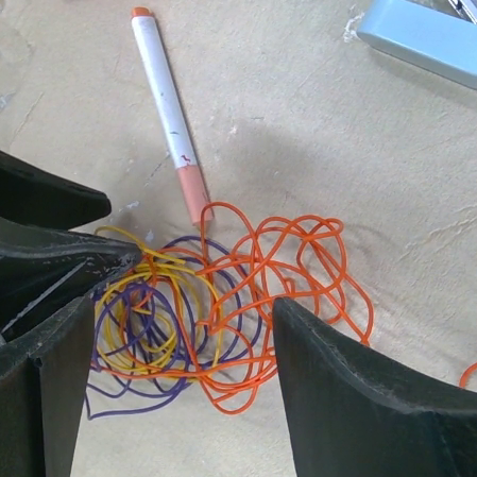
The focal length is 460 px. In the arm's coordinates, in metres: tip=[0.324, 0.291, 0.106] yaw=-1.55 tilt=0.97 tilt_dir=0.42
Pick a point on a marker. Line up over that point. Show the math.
Marker: pixel (146, 30)
Going straight down, the gripper lands at: (276, 283)
Gap right in the picture ≈ -0.068 m
Gap up in the picture ≈ 0.135 m
Picture right, in the arm's axes = (cos(yaw), sin(yaw)) = (cos(-1.55), sin(-1.55)) = (0.021, -1.000)
Picture up, in the arm's axes = (-sin(yaw), cos(yaw)) = (1.000, 0.021)
Move = gap right * picture right + gap up * picture up = -0.068 * (0.021, -1.000) + 0.135 * (1.000, 0.021) = (0.134, 0.071) m
Goal = tip + move = (0.324, 0.291) + (0.134, 0.071) = (0.458, 0.362) m
Distance to move = sqrt(0.134^2 + 0.071^2) = 0.152 m
Lined up before the move (within 0.02 m)? 0.152 >= 0.02, so no
